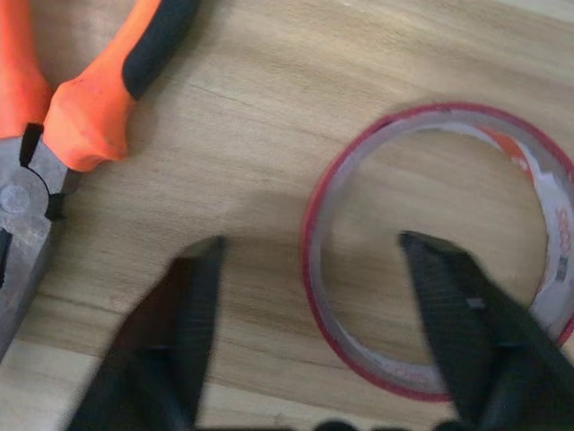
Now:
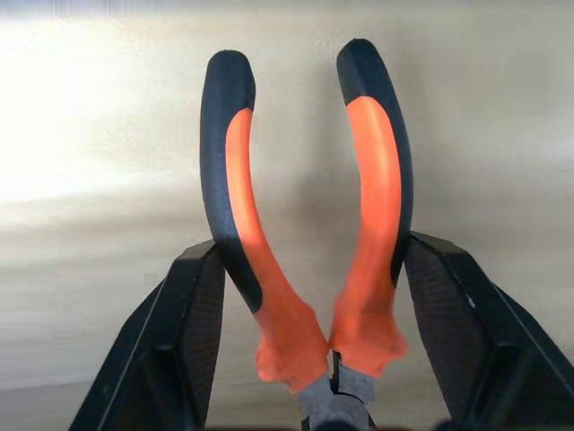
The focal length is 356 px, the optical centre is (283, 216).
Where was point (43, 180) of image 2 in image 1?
out of view
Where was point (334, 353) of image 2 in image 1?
on the gripper
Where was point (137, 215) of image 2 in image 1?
out of view
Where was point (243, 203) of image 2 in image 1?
out of view
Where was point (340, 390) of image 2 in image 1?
on the gripper
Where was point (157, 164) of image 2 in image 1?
out of view
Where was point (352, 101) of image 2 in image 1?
out of view
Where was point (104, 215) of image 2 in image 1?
out of view
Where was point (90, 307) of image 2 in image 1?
out of view
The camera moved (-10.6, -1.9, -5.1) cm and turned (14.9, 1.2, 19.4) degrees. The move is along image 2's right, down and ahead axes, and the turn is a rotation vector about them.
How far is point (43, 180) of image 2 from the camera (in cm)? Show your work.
Same point in image 1: out of view, so can't triangulate
Depth ≈ 15.8 cm
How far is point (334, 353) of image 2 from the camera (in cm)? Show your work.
Same point in image 1: it moves with the camera, so can't triangulate
Depth ≈ 9.6 cm
